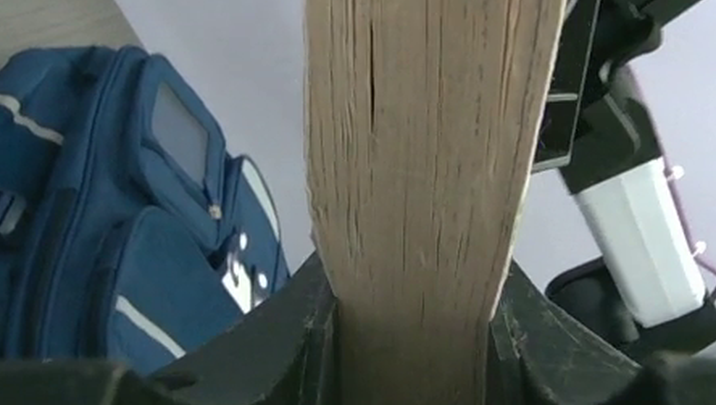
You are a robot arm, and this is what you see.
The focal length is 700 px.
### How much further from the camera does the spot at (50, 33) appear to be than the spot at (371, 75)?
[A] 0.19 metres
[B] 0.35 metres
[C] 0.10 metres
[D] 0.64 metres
D

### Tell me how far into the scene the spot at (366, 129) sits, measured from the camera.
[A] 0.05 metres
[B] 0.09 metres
B

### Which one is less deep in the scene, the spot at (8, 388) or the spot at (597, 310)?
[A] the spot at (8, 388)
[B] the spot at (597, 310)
A

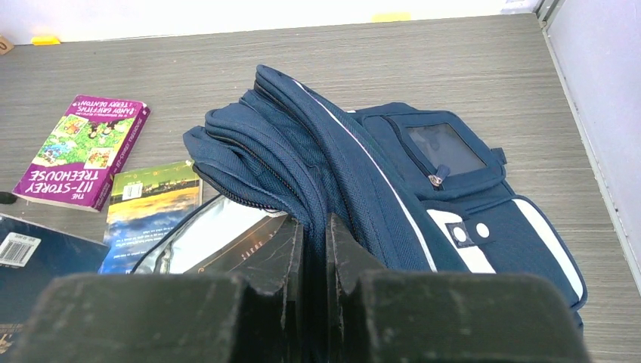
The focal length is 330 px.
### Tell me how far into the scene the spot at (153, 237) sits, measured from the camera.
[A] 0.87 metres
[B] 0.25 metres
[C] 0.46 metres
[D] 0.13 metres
C

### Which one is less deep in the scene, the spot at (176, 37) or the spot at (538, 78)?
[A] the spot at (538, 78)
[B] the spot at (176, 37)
A

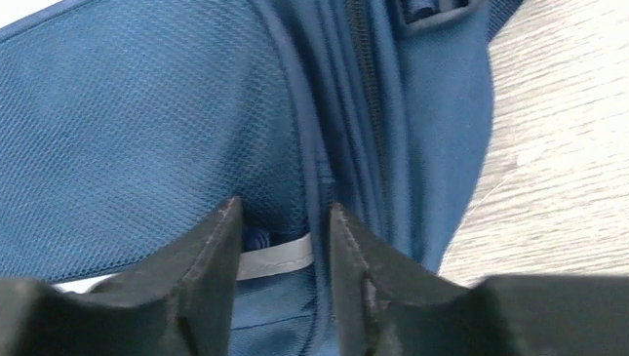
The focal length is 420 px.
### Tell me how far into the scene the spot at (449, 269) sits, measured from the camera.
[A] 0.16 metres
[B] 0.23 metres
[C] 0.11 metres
B

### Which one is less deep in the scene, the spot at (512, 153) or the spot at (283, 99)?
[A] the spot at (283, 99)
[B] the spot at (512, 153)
A

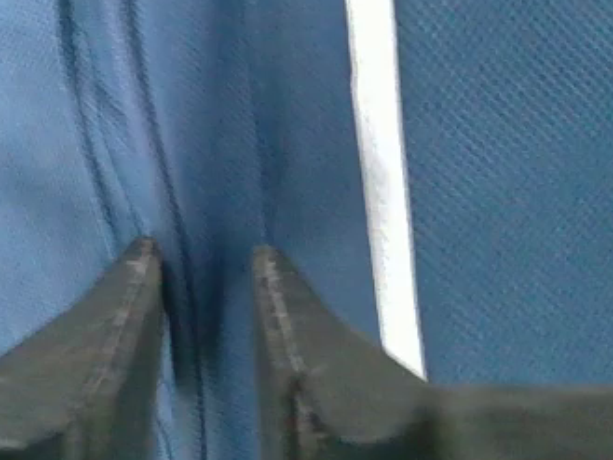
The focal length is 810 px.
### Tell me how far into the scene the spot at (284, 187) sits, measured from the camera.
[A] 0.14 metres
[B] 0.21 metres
A

